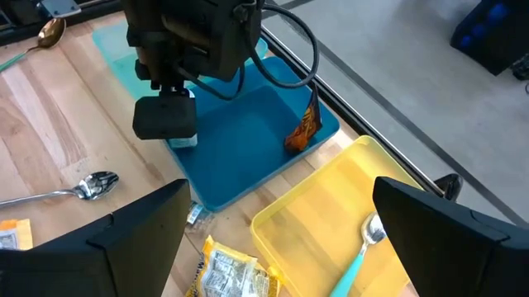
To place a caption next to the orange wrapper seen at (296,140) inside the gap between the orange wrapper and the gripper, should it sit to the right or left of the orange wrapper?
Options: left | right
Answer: left
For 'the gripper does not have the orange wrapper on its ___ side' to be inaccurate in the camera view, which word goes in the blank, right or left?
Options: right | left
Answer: right
